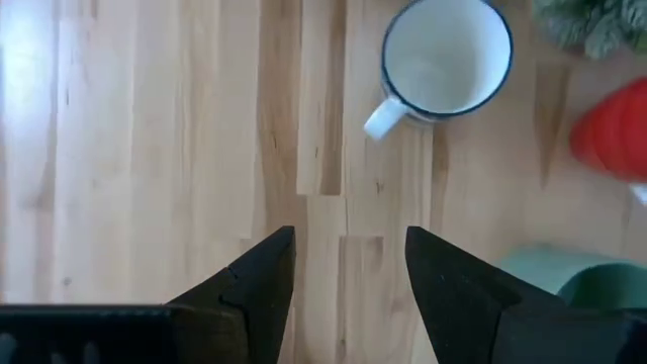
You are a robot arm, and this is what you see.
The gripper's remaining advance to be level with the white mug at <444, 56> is 0.14 meters.
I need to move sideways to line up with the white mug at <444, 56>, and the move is 0.07 meters to the right.
